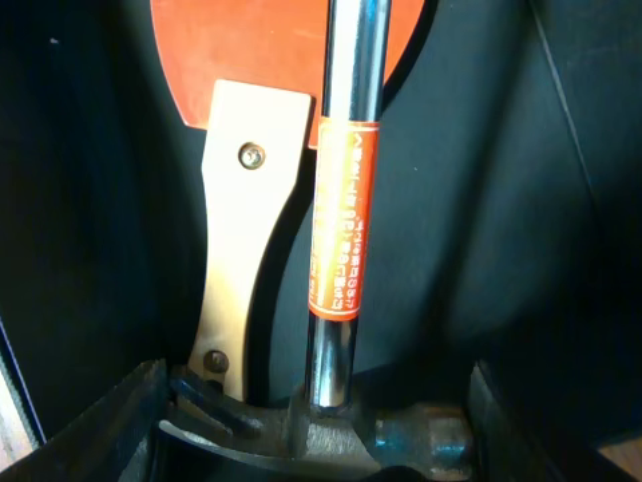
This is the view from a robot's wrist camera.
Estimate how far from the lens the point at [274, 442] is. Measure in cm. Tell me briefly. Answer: The point at [274, 442] sits about 9.2 centimeters away.
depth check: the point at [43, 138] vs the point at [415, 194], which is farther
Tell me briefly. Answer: The point at [415, 194] is farther.
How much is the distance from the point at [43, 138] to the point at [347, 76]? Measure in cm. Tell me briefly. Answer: 11.4 centimeters
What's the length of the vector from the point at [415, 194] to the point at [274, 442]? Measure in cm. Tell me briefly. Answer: It comes to 10.8 centimeters.
